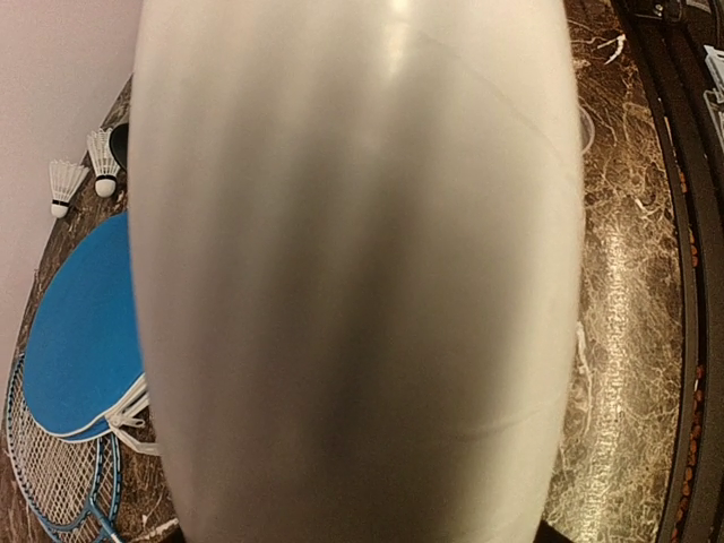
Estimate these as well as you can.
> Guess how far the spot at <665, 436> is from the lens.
15.7 cm
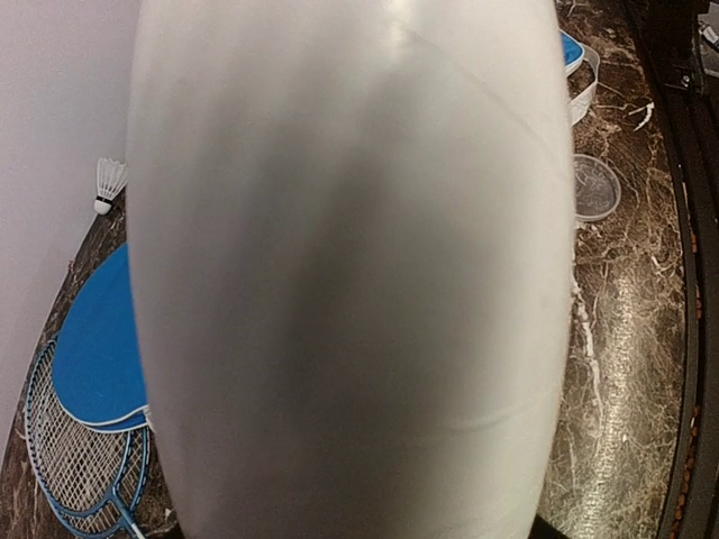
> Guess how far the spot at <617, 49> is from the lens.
32.7 cm
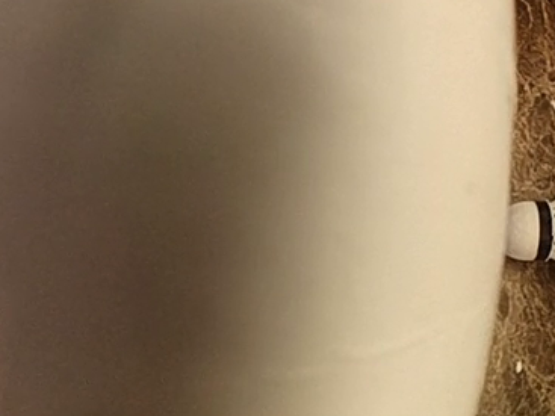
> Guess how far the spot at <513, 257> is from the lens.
21.5 cm
